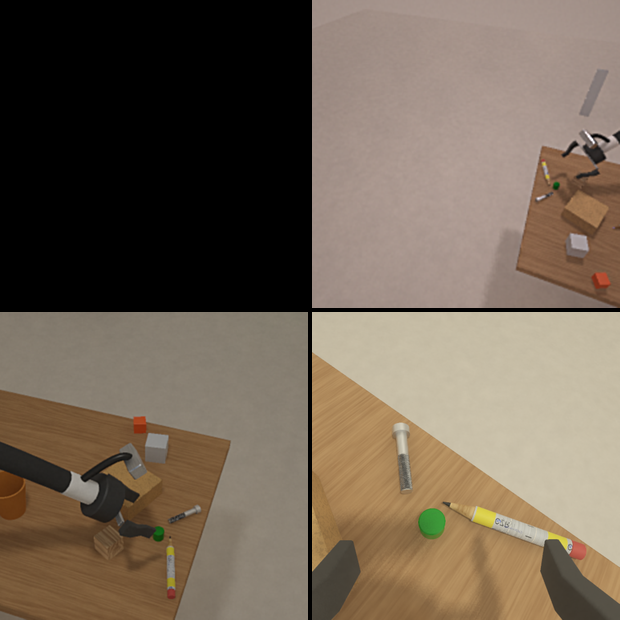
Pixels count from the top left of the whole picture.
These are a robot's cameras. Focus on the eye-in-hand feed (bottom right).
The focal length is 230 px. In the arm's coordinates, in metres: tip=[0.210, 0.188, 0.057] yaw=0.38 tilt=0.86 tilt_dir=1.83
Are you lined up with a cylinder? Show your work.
Cylinder: at (432, 523)
Spot straight below the gripper: (443, 567)
Offset right in the picture ≈ -0.011 m
Offset up in the picture ≈ 0.034 m
Picture right, in the arm's axes = (cos(yaw), sin(yaw)) = (cos(0.38), sin(0.38)) = (0.929, 0.371)
Picture up, in the arm's axes = (-sin(yaw), cos(yaw)) = (-0.371, 0.929)
Move = offset right × picture right + offset up × picture up = -0.011 × (0.929, 0.371) + 0.034 × (-0.371, 0.929) = (-0.023, 0.028) m
New position = tip + move = (0.210, 0.188) + (-0.023, 0.028) = (0.187, 0.216) m
Length of the move = √((-0.023)² + 0.028²) = 0.036 m
Lined up (within 0.02 m)? 0.036 ≥ 0.02, so no
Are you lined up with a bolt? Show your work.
Bolt: at (403, 456)
Spot straight below the gripper: (443, 567)
Offset right in the picture ≈ -0.044 m
Offset up in the picture ≈ 0.102 m
Picture right, in the arm's axes = (cos(yaw), sin(yaw)) = (cos(0.38), sin(0.38)) = (0.929, 0.371)
Picture up, in the arm's axes = (-sin(yaw), cos(yaw)) = (-0.371, 0.929)
Move = offset right × picture right + offset up × picture up = -0.044 × (0.929, 0.371) + 0.102 × (-0.371, 0.929) = (-0.079, 0.078) m
New position = tip + move = (0.210, 0.188) + (-0.079, 0.078) = (0.131, 0.266) m
Length of the move = √((-0.079)² + 0.078²) = 0.111 m
Lined up (within 0.02 m)? 0.111 ≥ 0.02, so no
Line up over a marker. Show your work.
Marker: at (517, 529)
Spot straight below the gripper: (443, 567)
Offset right in the picture ≈ 0.067 m
Offset up in the picture ≈ 0.031 m
Picture right, in the arm's axes = (cos(yaw), sin(yaw)) = (cos(0.38), sin(0.38)) = (0.929, 0.371)
Picture up, in the arm's axes = (-sin(yaw), cos(yaw)) = (-0.371, 0.929)
Move = offset right × picture right + offset up × picture up = 0.067 × (0.929, 0.371) + 0.031 × (-0.371, 0.929) = (0.051, 0.054) m
New position = tip + move = (0.210, 0.188) + (0.051, 0.054) = (0.261, 0.242) m
Length of the move = √(0.051² + 0.054²) = 0.074 m
Already lined up (within 0.02 m)? 0.074 ≥ 0.02, so no
